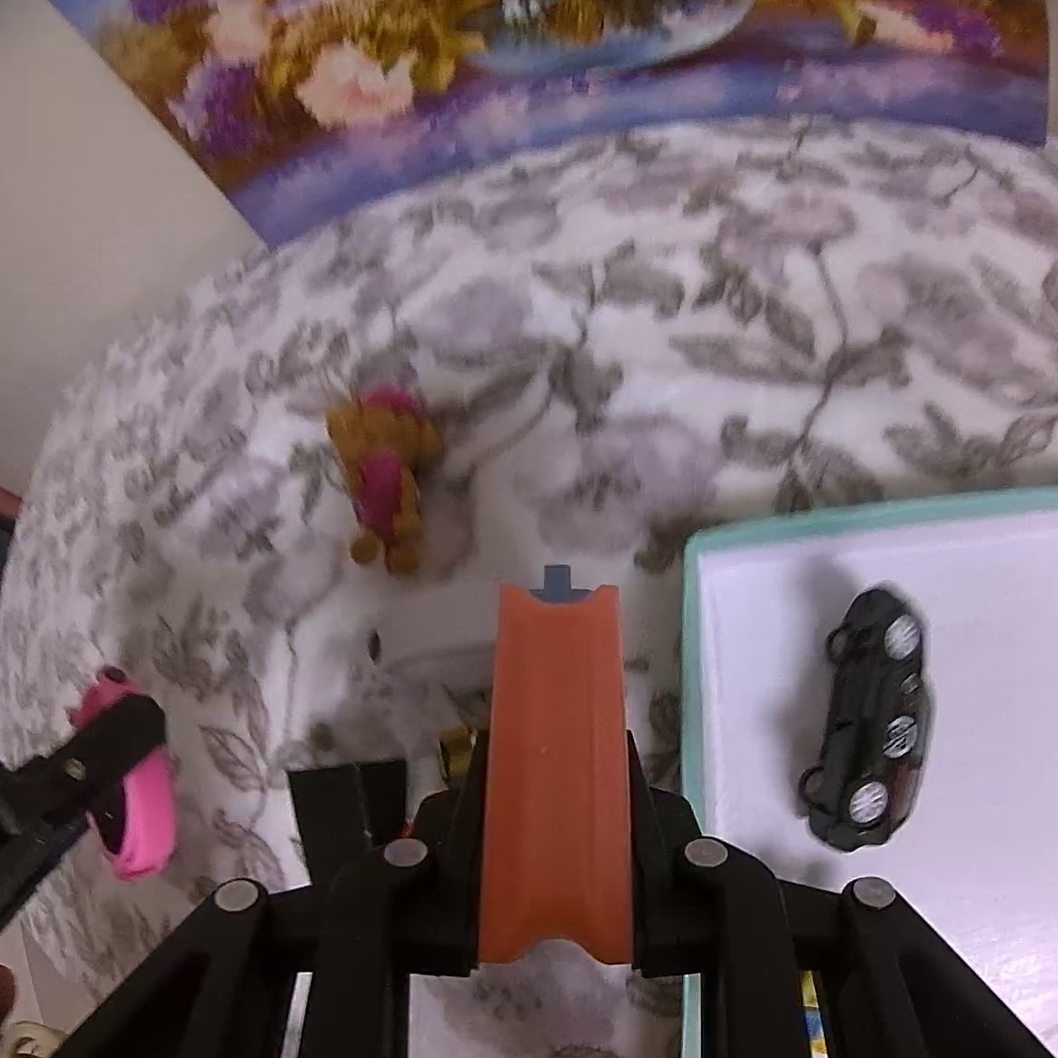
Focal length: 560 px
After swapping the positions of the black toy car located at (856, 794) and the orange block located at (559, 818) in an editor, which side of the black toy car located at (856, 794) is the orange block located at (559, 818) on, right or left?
right
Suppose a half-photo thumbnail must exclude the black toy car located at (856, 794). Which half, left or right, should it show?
left
